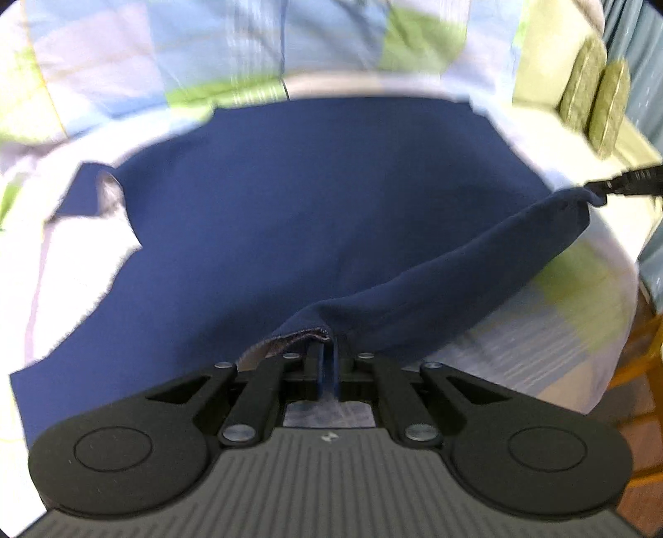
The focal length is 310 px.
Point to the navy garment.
(315, 215)
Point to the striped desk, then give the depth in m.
Not in this picture.
